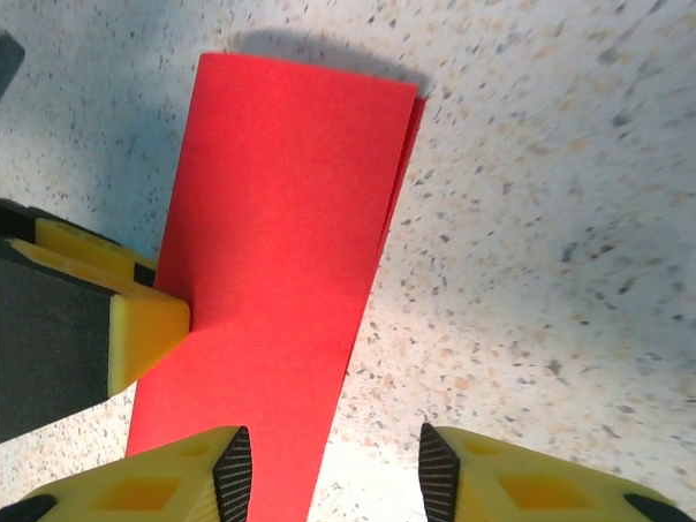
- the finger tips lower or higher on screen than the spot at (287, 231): lower
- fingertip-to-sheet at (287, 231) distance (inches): 3.5
